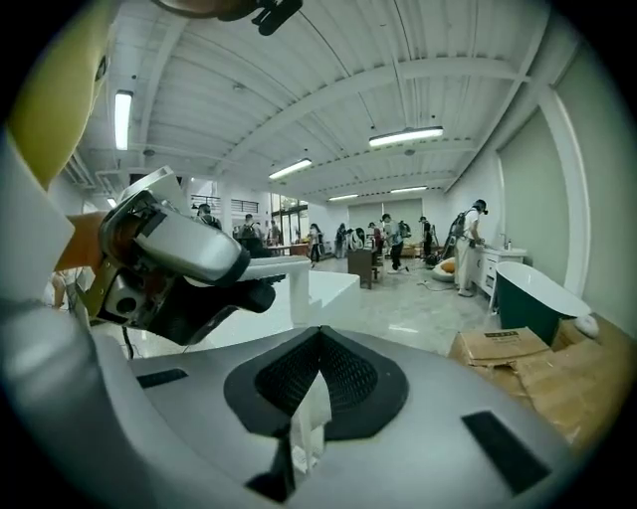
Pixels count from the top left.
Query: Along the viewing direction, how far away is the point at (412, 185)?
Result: 394 centimetres.
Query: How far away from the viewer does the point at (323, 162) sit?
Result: 335 centimetres.
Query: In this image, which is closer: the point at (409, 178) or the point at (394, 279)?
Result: The point at (394, 279).
